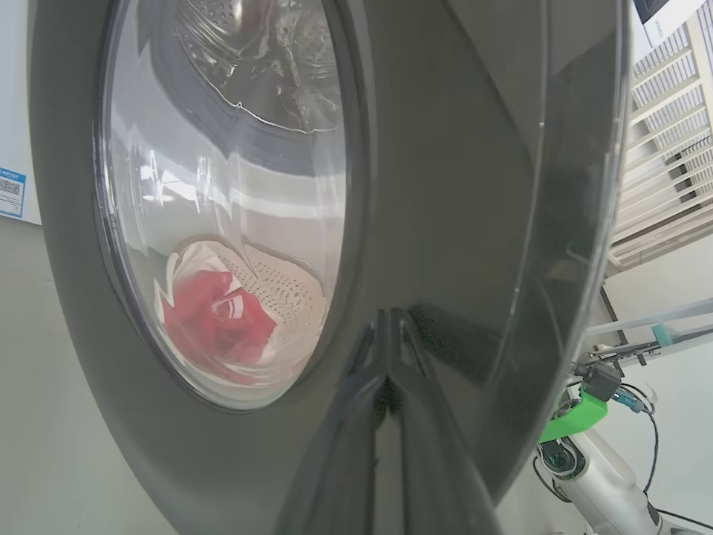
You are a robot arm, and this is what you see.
point (1, 433) or point (44, 341) farther away: point (44, 341)
estimated 3D distance, point (85, 476) to point (47, 392): 13.6 cm
point-to-point distance point (44, 341)–point (1, 433): 14.3 cm
sensor-to-point (85, 476) distance: 52.1 cm
